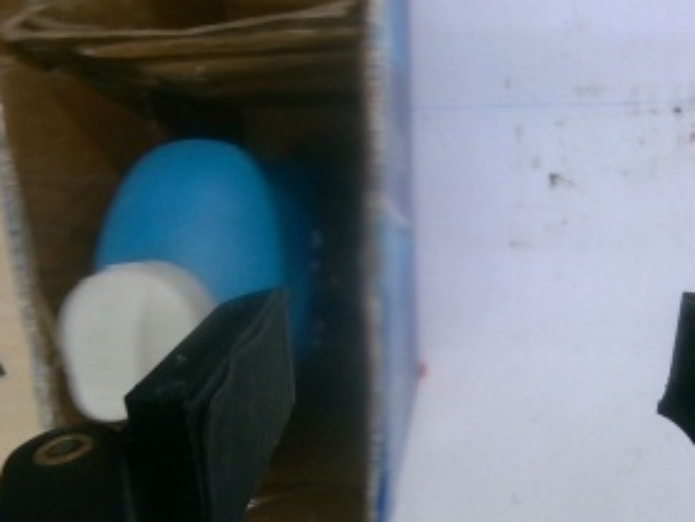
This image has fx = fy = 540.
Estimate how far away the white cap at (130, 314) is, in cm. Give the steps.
Physical span ~ 3.2 cm
Edges: (71, 388), (169, 266)
Span in the image = sqrt((169 - 71)**2 + (388 - 266)**2) = 156 px
Distance from the camera = focal length * physical span / span in the image = 540 * 3.2 / 156 = 11.1 cm
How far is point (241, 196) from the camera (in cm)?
15.3
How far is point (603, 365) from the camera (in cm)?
32.3
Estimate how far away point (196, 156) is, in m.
0.15
